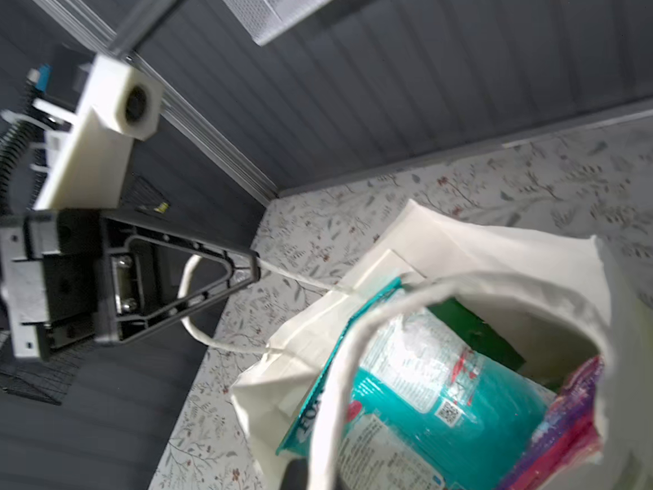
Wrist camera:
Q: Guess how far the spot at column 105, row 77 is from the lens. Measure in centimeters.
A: 18.7cm or so.
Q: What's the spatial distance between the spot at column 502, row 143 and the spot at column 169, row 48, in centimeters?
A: Estimated: 63.8cm.
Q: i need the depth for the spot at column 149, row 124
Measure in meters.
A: The spot at column 149, row 124 sits about 0.214m away.
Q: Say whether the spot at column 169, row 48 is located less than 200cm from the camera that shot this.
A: Yes.
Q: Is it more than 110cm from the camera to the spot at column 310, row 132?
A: No.
